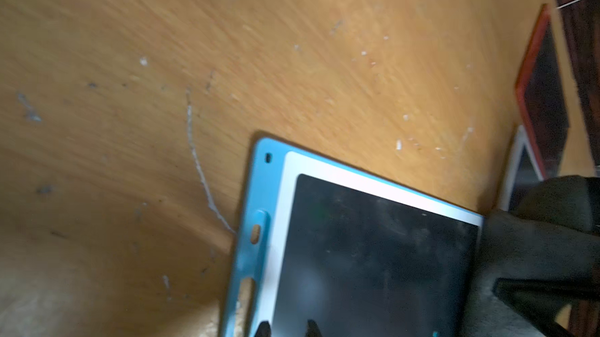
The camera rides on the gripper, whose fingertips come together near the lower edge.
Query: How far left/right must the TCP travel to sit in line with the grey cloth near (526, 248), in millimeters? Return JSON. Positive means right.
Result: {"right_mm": 208}
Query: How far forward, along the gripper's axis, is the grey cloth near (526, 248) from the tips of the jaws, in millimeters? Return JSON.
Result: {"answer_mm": 93}
